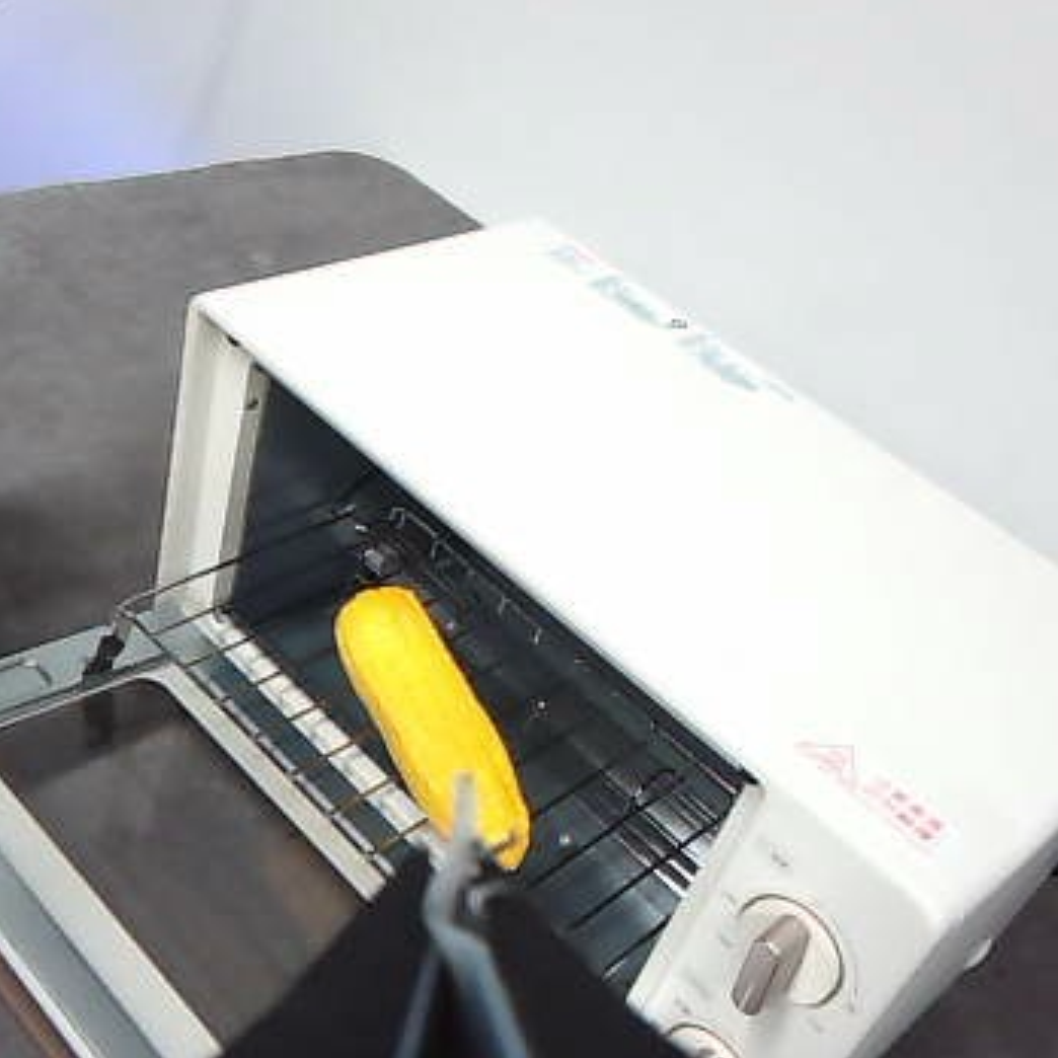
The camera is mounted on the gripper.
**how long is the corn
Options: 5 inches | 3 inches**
5 inches

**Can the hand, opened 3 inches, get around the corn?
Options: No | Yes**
Yes

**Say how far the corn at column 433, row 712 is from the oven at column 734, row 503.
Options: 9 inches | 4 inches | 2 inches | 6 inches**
6 inches

